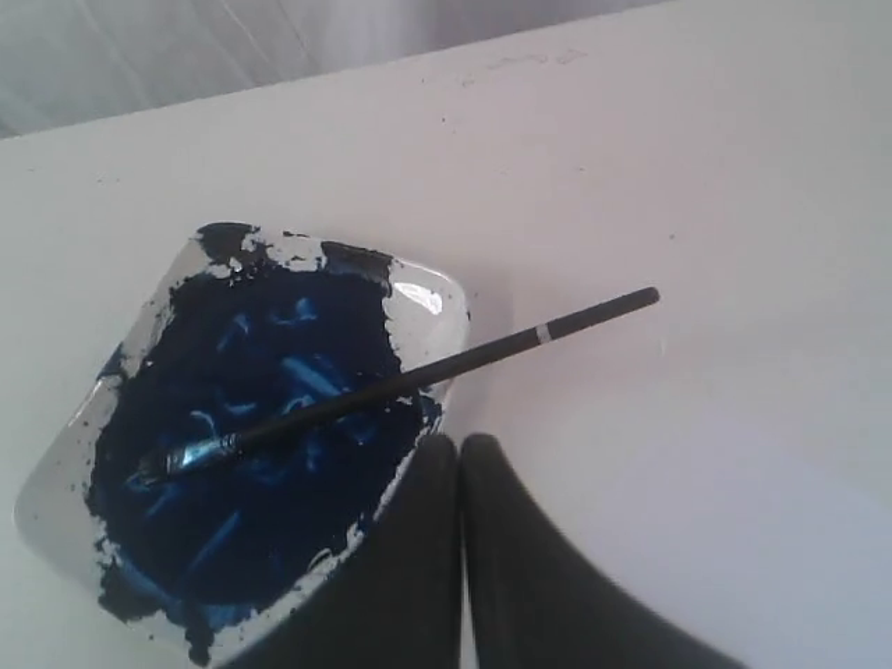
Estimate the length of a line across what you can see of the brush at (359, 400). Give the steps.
True size: about 31.2 cm
Opposite edges: (140, 474), (659, 300)
Apparent size = sqrt((659 - 140)^2 + (474 - 300)^2) = 547 px
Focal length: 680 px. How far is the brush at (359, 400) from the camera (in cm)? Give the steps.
Depth = focal length * true size / apparent size = 680 * 31.2 / 547 = 38.8 cm
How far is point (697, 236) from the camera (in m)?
0.380
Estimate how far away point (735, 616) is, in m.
0.285
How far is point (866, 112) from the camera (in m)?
0.385
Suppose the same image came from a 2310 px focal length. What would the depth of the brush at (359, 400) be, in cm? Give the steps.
Depth = focal length * true size / apparent size = 2310 * 31.2 / 547 = 131.8 cm
